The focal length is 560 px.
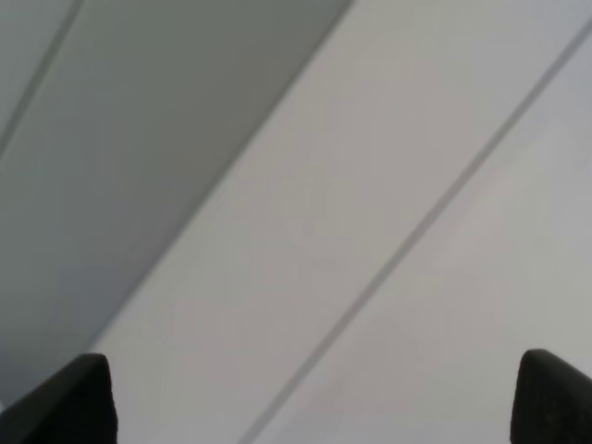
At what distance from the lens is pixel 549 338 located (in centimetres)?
47.5

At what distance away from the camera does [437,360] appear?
0.52 meters

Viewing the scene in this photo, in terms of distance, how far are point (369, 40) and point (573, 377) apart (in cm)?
56.7

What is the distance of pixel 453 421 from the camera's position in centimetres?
50.5

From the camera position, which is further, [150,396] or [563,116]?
[150,396]

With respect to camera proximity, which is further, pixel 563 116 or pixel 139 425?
pixel 139 425

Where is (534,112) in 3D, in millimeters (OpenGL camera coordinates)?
(219, 103, -512)

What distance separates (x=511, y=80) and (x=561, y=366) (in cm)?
47.7

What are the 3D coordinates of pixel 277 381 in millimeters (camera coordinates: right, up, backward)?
(-18, -169, -605)

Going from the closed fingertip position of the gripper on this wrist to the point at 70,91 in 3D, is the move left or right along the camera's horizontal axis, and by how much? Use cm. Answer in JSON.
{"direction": "left", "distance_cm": 22.6}

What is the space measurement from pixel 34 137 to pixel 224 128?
0.20 m

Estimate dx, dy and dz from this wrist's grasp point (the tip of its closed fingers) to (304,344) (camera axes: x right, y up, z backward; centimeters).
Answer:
(0.7, -9.6, -47.6)

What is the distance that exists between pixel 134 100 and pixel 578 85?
0.43 meters

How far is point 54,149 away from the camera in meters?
0.59

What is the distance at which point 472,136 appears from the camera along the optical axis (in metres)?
0.54

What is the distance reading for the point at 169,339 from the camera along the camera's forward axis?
0.69 metres

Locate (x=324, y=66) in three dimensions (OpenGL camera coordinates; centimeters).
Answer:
(3.5, 18.4, -64.5)

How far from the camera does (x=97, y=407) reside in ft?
0.36

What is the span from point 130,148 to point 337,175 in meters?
0.23

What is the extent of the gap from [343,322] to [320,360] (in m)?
0.05

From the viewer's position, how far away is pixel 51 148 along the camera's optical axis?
58.5cm

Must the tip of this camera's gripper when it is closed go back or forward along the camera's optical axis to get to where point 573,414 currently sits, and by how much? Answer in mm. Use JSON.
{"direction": "back", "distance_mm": 24}

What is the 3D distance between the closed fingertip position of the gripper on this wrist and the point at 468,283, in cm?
42.9

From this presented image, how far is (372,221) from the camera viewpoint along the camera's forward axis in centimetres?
57.9
